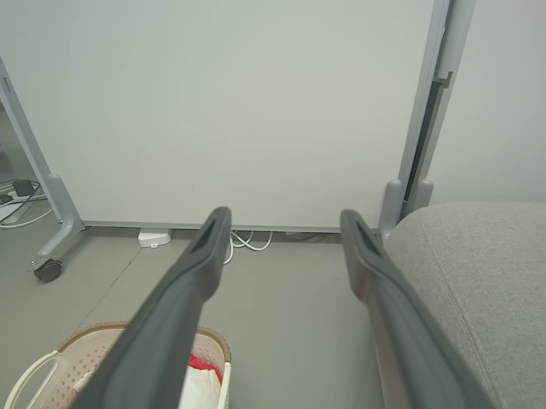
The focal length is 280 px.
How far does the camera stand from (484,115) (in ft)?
1.947

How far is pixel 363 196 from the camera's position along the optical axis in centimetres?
75.0

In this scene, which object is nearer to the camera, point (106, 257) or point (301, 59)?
point (301, 59)

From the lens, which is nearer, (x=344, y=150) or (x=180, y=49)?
(x=180, y=49)

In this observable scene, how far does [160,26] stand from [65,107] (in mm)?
333

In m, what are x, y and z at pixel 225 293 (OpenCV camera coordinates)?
(-0.124, 0.233, 0.731)

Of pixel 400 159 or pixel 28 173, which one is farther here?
pixel 28 173

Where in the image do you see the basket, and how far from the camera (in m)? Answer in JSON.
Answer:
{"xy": [70, 363], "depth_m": 0.468}

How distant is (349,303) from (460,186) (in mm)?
428

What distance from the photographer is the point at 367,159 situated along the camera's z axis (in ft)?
2.262

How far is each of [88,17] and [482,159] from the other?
957 millimetres

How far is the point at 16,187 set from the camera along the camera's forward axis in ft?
3.785

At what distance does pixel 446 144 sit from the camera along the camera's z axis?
645 millimetres

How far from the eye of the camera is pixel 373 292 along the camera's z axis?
2.87 inches

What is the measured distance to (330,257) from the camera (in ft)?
2.707

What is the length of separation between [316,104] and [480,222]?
0.412 metres

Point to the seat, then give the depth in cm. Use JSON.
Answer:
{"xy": [524, 295], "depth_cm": 25.5}

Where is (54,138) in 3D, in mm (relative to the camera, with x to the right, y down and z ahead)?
(-580, -175, 748)

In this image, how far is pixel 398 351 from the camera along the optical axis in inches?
2.32
